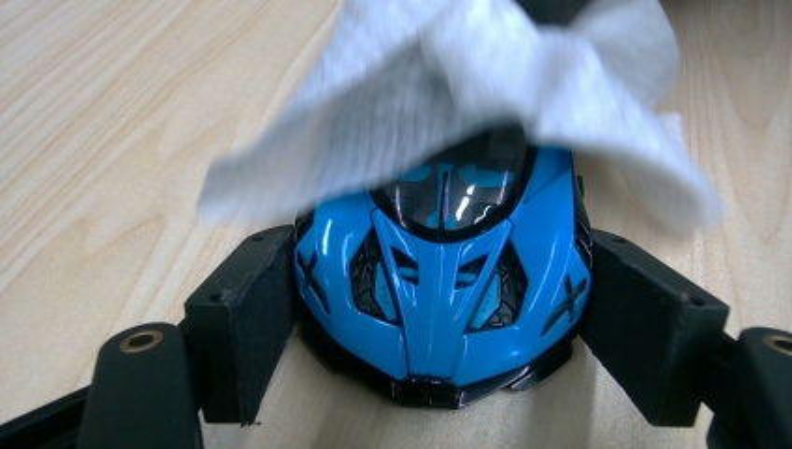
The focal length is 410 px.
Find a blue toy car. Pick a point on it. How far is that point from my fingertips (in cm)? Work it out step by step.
Where the fingertips would meet: at (430, 251), depth: about 11.4 cm
Blue toy car: at (443, 257), depth: about 8.1 cm
Ahead = object depth - fingertip depth = 8.1 - 11.4 = -3.3 cm
Right of the fingertips: about 0.0 cm
Down from the fingertips: about -0.1 cm
Distance = sqrt(ahead^2 + right^2 + down^2) = sqrt((-3.3)^2 + 0.0^2 + (-0.1)^2) = 3.3 cm
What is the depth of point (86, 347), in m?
0.104
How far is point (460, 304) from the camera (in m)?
0.078
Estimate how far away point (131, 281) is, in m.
0.113
